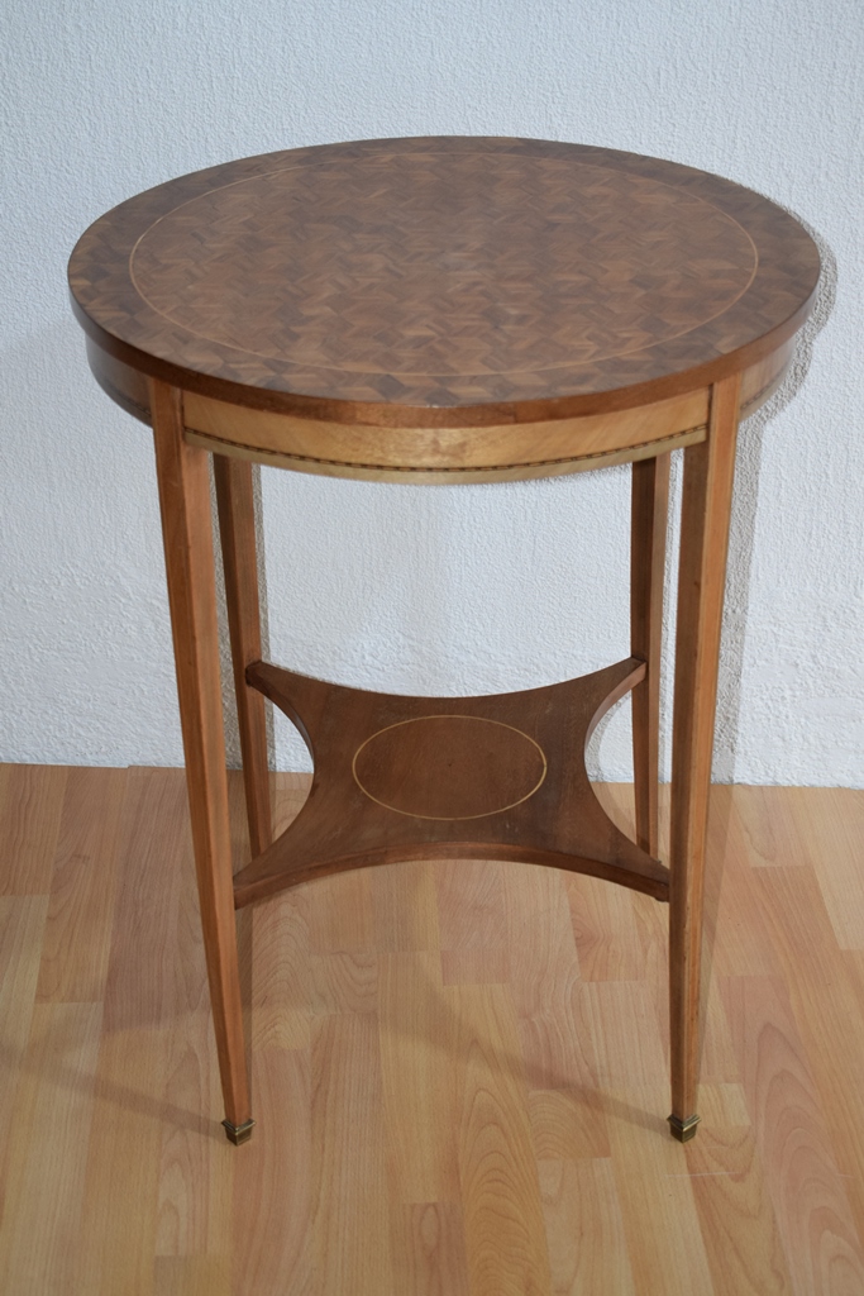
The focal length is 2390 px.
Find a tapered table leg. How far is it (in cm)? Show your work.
Position in the image: (696, 729)
Opposite edges: (676, 1133), (721, 381)
Apparent size = √((721 − 676)² + (1133 − 381)²) = 753 px
Actual size ≈ 58.2 cm
Depth = focal length × actual size / apparent size = 2390 × 58.2 / 753 = 184.7 cm
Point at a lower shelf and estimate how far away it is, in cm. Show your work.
Position in the image: (448, 781)
Opposite edges: (313, 781), (588, 781)
Apparent size = 588 − 313 = 275 px
Actual size ≈ 24.8 cm
Depth = focal length × actual size / apparent size = 2390 × 24.8 / 275 = 215.5 cm
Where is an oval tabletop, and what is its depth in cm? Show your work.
Position in the image: (443, 282)
Opposite edges: (70, 282), (816, 277)
Apparent size = √((816 − 70)² + (282 − 277)²) = 746 px
Actual size ≈ 56.0 cm
Depth = focal length × actual size / apparent size = 2390 × 56.0 / 746 = 179.4 cm
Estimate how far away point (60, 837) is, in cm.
243.2
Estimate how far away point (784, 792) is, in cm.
252.8
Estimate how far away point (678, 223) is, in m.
1.883
